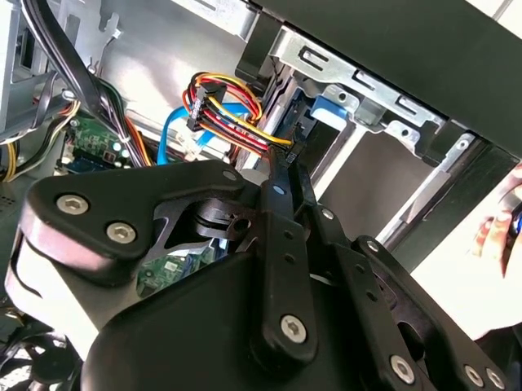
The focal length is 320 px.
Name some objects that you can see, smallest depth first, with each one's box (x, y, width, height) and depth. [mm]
- black cable bundle: [21, 0, 129, 166]; 207 mm
- green circuit board: [73, 117, 52, 47]; 305 mm
- green circuit board: [137, 248, 77, 50]; 388 mm

